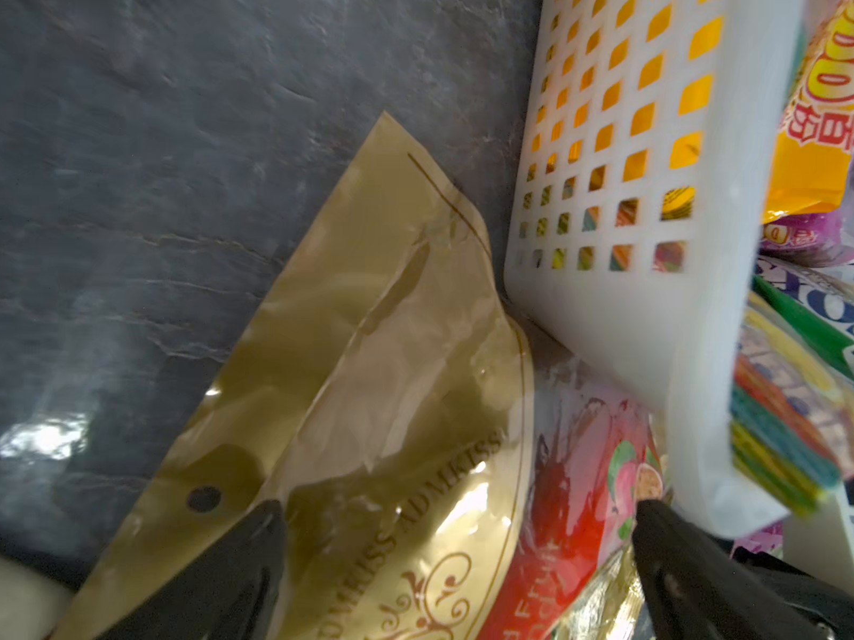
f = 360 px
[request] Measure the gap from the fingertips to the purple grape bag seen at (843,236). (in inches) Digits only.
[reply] 10.0
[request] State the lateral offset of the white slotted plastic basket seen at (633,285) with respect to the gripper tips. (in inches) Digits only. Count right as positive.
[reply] 1.6
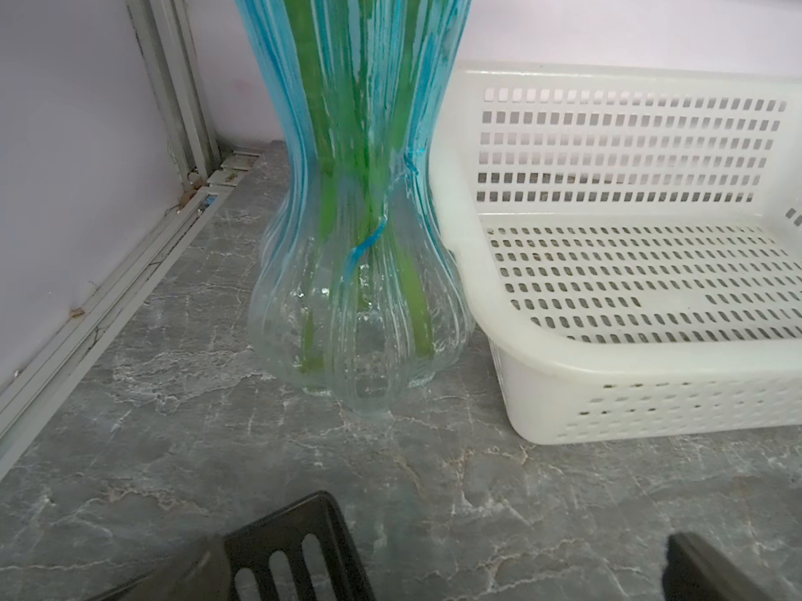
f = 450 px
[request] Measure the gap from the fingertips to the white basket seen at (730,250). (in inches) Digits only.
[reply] 15.0
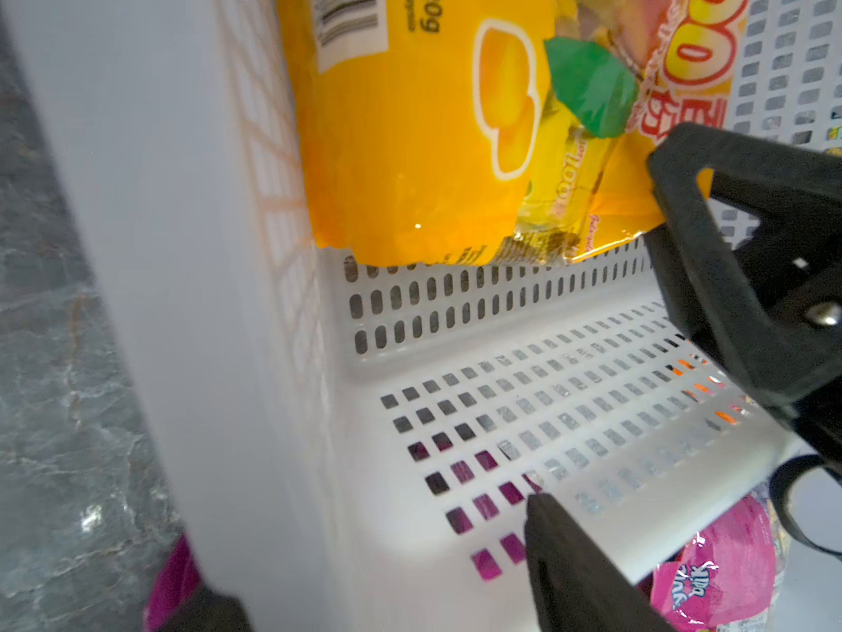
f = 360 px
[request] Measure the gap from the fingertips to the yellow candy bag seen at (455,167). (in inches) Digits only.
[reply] 3.4
